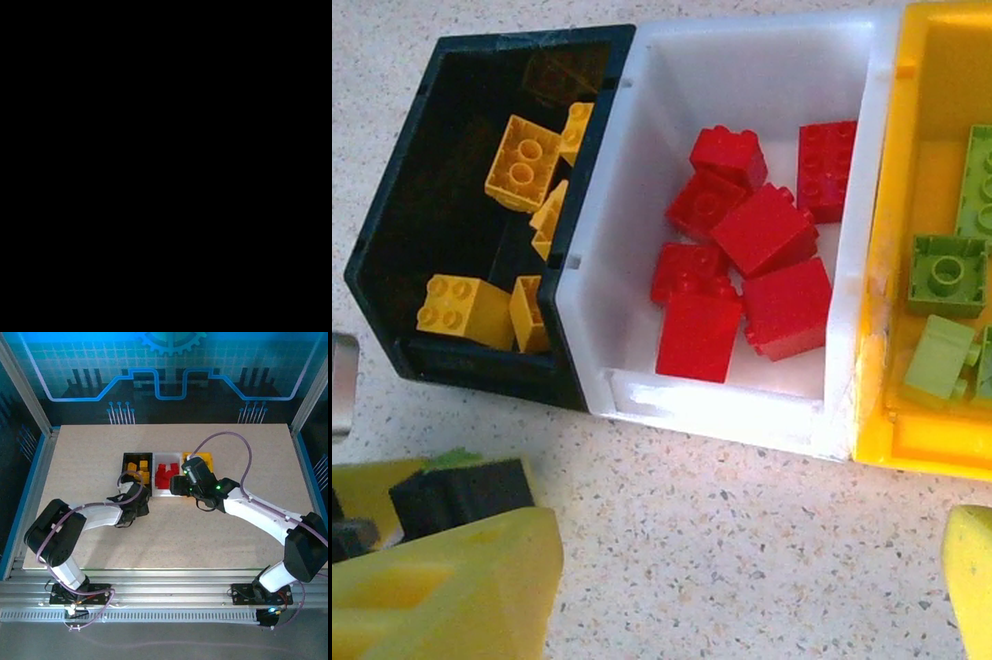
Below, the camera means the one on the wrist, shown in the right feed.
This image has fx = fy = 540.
the yellow bin at pixel [906, 165] z distance from camera (cm)	19.5
gripper lateral delta to the black bin at pixel [397, 294] (cm; positive means right)	-18.0
in-plane offset from the gripper's centerline to the yellow bin at pixel [906, 165] (cm; count right and up as positive)	5.7, 4.1
fingertips to the white bin at pixel [624, 263] along approach axis (cm)	17.1
the white bin at pixel [624, 263] left-right relation to gripper	left
